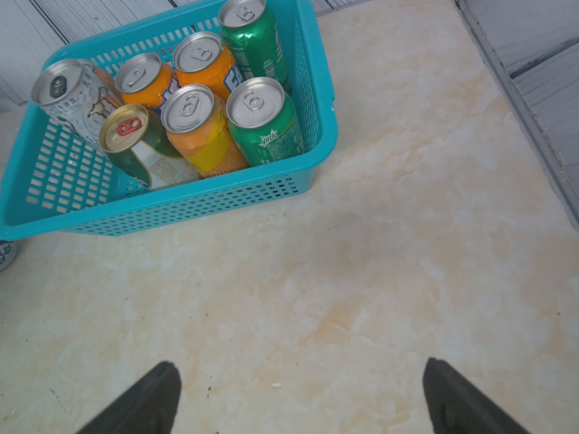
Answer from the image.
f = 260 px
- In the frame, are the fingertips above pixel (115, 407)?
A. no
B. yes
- B
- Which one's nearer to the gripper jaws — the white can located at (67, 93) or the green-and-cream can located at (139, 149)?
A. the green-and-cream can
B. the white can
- A
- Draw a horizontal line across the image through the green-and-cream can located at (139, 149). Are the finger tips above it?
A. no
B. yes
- A
